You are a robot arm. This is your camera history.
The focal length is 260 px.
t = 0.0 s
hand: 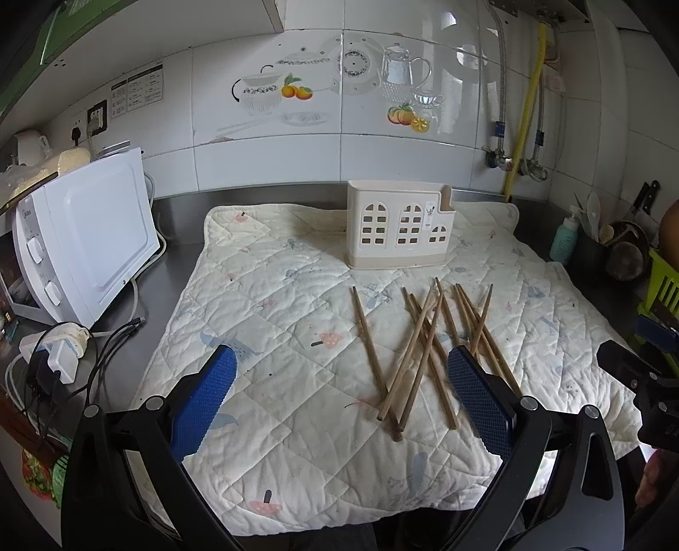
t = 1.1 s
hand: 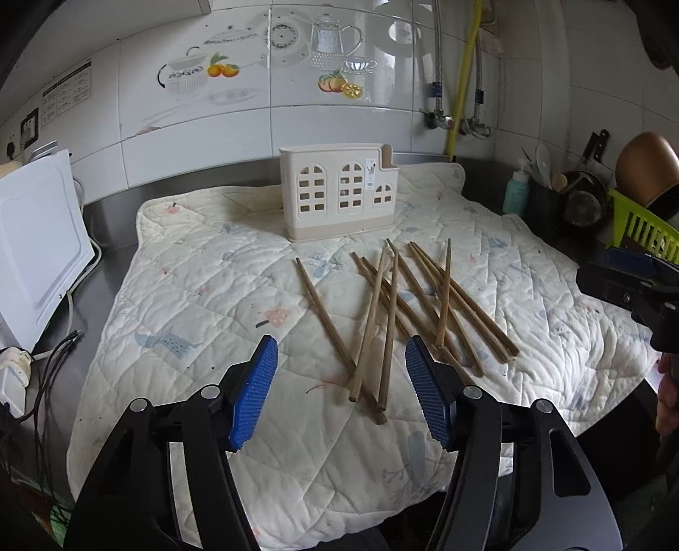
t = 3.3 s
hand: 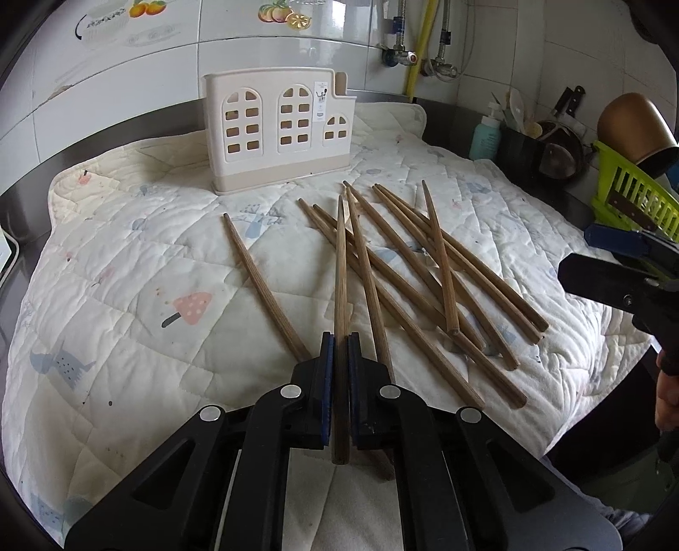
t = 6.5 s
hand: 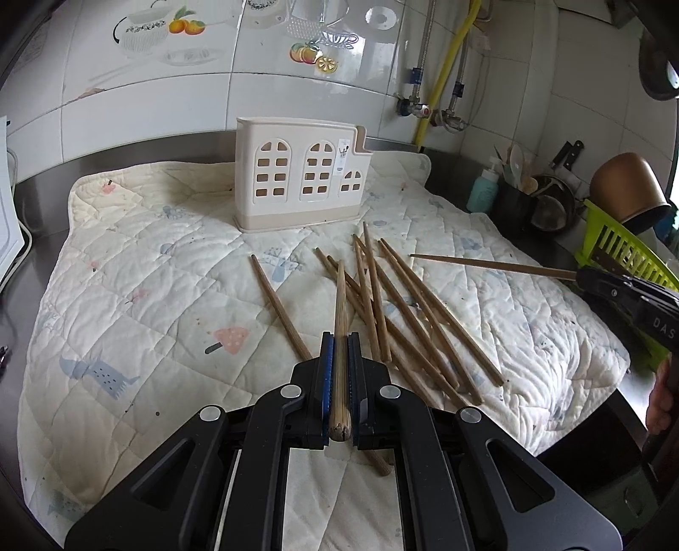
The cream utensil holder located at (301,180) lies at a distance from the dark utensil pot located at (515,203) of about 50.6 centimeters.
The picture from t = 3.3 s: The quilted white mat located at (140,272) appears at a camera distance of 16.4 centimeters.
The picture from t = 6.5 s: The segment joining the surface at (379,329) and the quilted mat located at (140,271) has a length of 25.4 centimeters.
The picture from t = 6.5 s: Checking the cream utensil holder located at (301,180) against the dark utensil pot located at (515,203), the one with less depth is the cream utensil holder.
